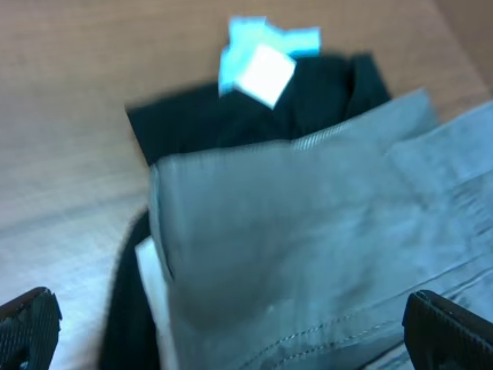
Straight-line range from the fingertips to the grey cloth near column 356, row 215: 100 millimetres.
